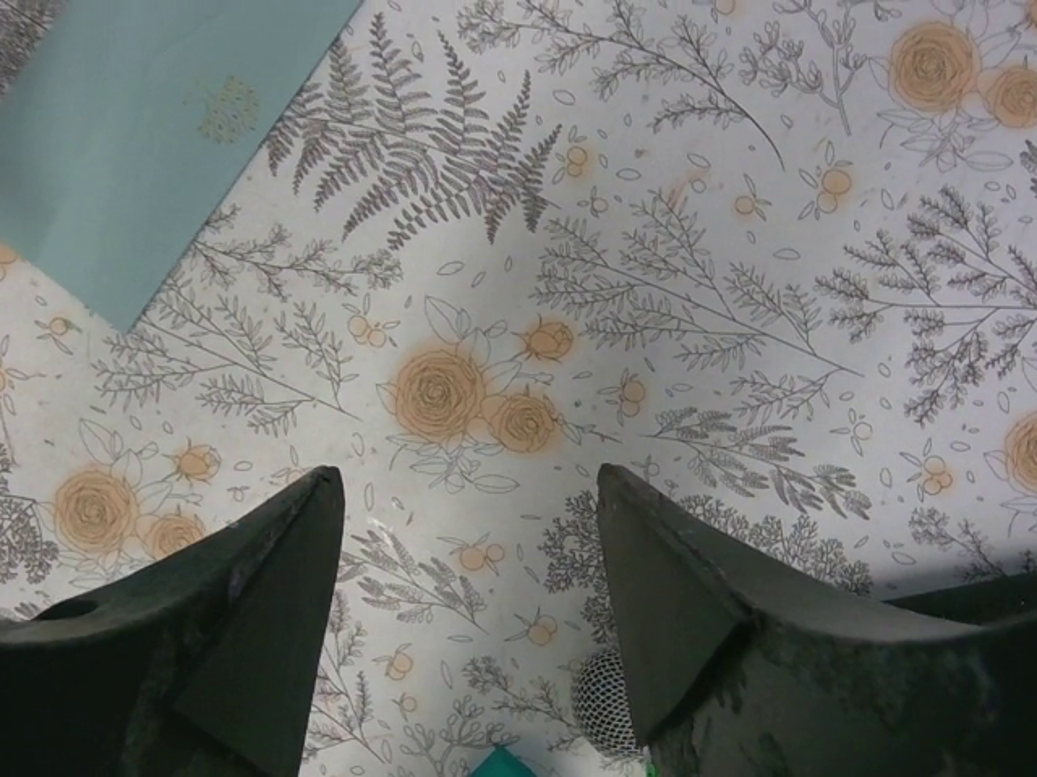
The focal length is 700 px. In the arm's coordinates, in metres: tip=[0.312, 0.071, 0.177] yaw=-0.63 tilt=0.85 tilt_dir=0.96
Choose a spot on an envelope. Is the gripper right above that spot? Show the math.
Envelope: pixel (157, 84)
Spot straight below the gripper: (483, 427)
Offset right in the picture ≈ -0.147 m
Offset up in the picture ≈ 0.158 m
Picture right, in the arm's axes = (cos(yaw), sin(yaw)) = (cos(-0.63), sin(-0.63)) = (0.808, -0.589)
Picture up, in the arm's axes = (-sin(yaw), cos(yaw)) = (0.589, 0.808)
Move = offset right × picture right + offset up × picture up = -0.147 × (0.808, -0.589) + 0.158 × (0.589, 0.808) = (-0.026, 0.214) m
Goal = tip + move = (0.312, 0.071) + (-0.026, 0.214) = (0.286, 0.285) m
Distance to move = √((-0.026)² + 0.214²) = 0.216 m
Lined up (within 0.02 m)? 0.216 ≥ 0.02, so no
